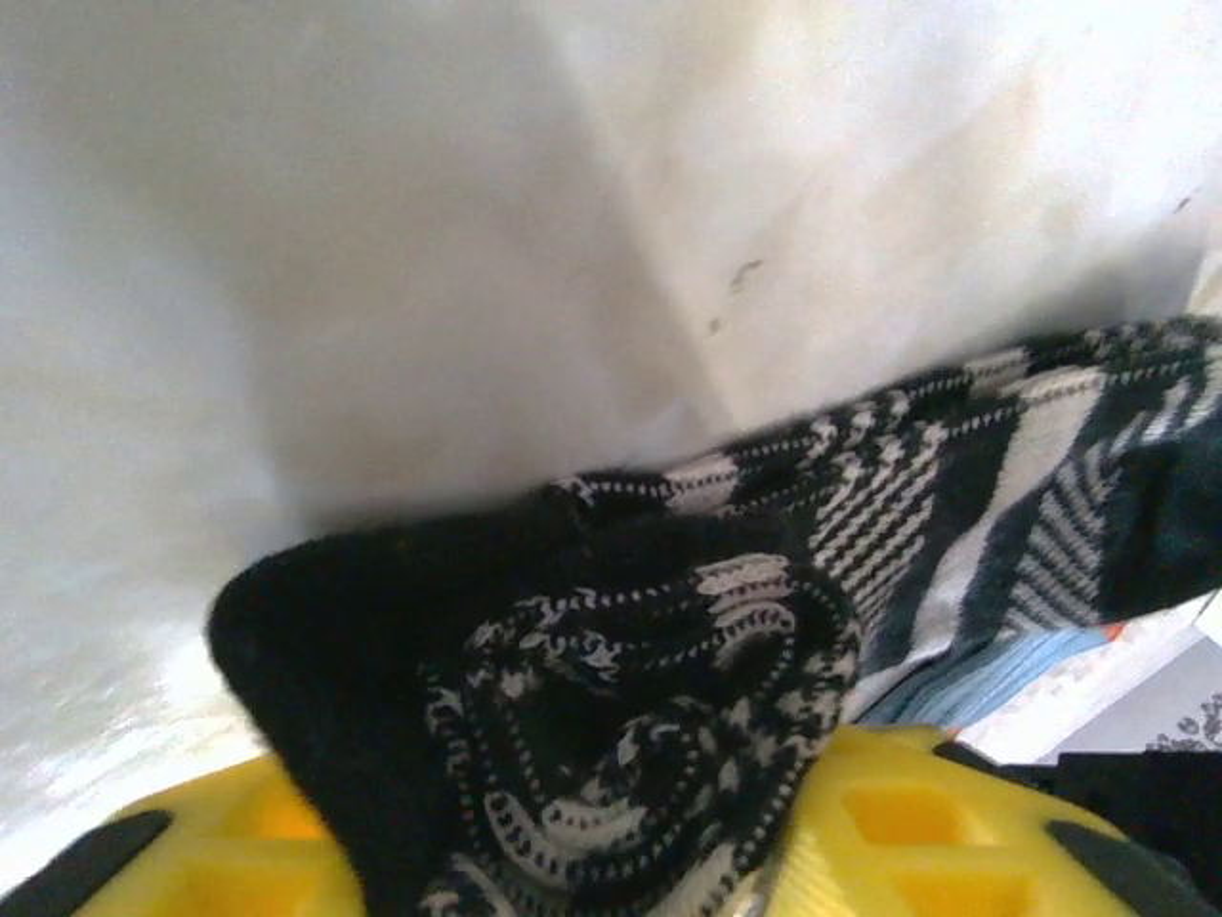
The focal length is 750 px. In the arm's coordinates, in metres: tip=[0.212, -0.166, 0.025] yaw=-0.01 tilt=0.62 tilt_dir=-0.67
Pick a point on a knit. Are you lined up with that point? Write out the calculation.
Knit: at (558, 702)
Where the gripper would land if it went straight down: (549, 642)
Error right in the picture ≈ -0.007 m
Error up in the picture ≈ 0.023 m (measured in the arm's xy plane; from this camera angle, the point appears below the landing spot)
Picture right, in the arm's axes = (cos(yaw), sin(yaw)) = (cos(-0.01), sin(-0.01)) = (1.000, -0.010)
Picture up, in the arm's axes = (-sin(yaw), cos(yaw)) = (0.010, 1.000)
Move = error right · picture right + error up · picture up = -0.007 · (1.000, -0.010) + 0.023 · (0.010, 1.000) = (-0.007, 0.023) m
Target = tip + move = (0.212, -0.166) + (-0.007, 0.023) = (0.205, -0.143) m
Distance to move = √((-0.007)² + 0.023²) = 0.024 m
Lined up (within 0.02 m)? 0.024 ≥ 0.02, so no
